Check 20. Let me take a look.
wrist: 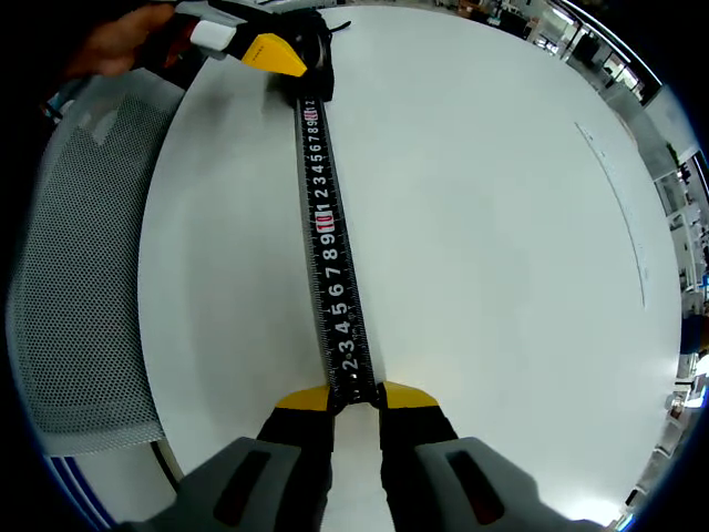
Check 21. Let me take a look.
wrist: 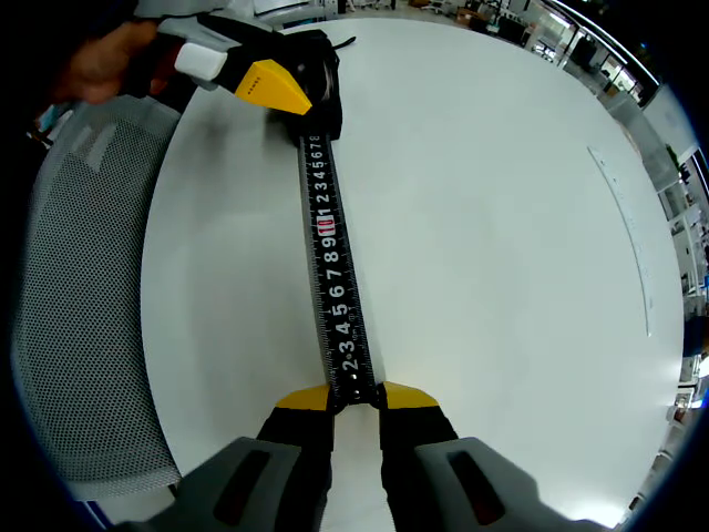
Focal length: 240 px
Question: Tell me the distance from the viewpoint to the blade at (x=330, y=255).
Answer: 5.0 in

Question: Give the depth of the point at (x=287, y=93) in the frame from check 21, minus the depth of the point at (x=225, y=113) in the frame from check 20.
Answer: -2.6 in

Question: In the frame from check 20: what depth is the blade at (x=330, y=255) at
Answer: 4.9 in

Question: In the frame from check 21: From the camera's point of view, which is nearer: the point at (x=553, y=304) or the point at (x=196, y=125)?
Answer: The point at (x=553, y=304)

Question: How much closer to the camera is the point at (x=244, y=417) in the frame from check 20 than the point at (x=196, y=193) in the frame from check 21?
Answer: 1.5 in

